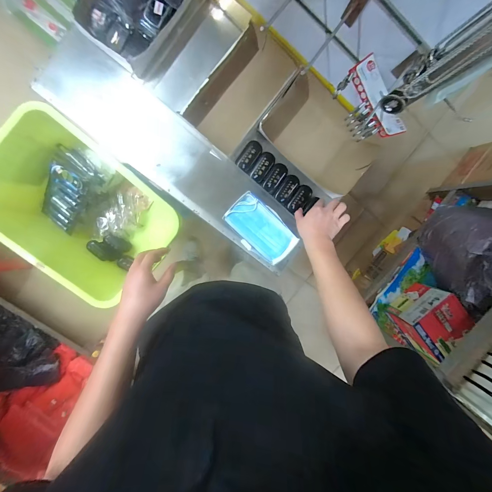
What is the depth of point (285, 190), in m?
0.597
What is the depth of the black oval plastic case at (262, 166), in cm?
59.3
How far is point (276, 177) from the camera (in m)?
0.588
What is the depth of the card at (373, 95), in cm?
43.3
